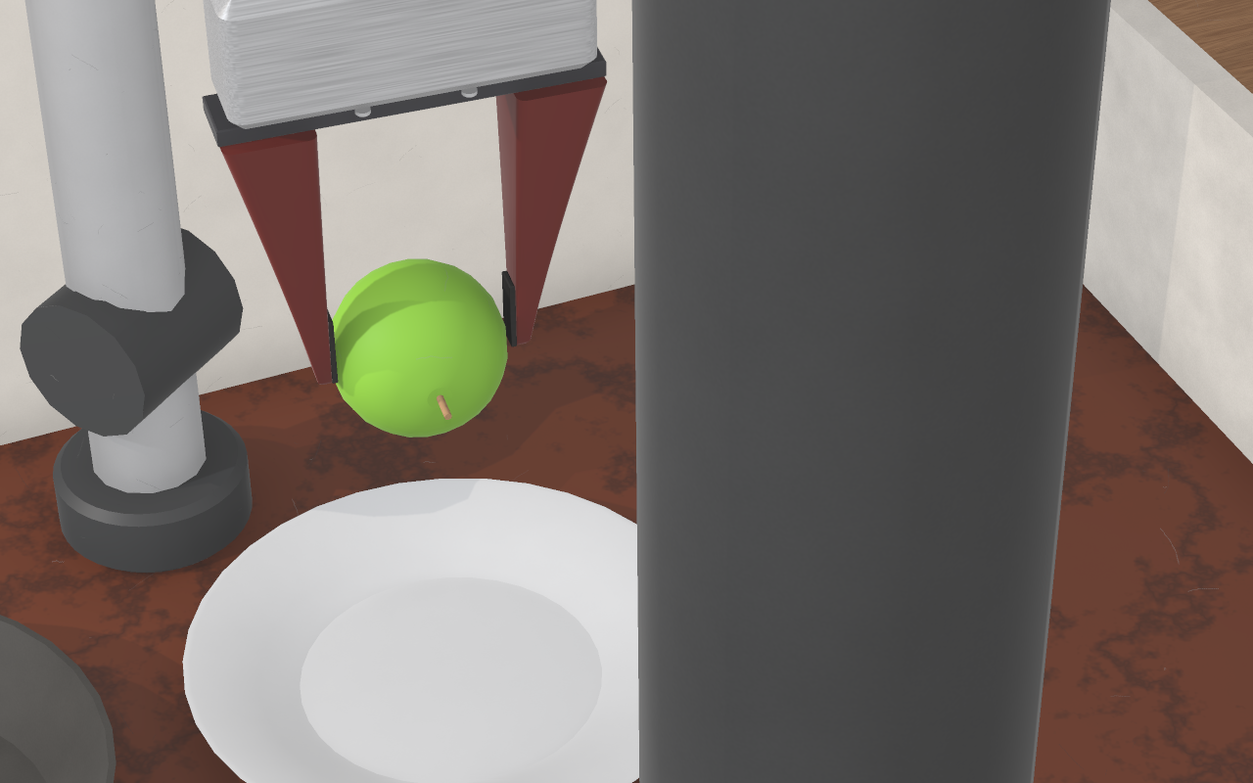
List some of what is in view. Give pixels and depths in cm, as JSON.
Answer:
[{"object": "plate", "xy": [426, 641], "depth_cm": 134.0}]

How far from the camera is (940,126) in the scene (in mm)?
463

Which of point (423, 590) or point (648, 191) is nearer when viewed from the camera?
point (648, 191)

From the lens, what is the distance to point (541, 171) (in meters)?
0.963

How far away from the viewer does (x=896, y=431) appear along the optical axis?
49.9 cm

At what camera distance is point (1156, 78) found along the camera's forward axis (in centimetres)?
143.6

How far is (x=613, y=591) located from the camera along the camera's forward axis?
135.5 centimetres

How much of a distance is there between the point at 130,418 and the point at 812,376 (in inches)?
34.18

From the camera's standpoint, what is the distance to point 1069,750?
1289 mm

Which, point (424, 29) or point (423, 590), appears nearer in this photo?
point (424, 29)

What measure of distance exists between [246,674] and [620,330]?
31.3 centimetres

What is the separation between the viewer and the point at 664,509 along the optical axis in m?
0.534

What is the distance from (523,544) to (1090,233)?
358 millimetres

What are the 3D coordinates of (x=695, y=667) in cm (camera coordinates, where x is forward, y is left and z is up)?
(54.8, -1.3, -5.0)

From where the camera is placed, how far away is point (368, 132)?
1.441 metres

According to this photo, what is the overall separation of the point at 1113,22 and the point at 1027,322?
0.995 meters

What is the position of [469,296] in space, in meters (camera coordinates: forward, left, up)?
(0.997, 0.052, 0.032)

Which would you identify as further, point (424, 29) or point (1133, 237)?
point (1133, 237)
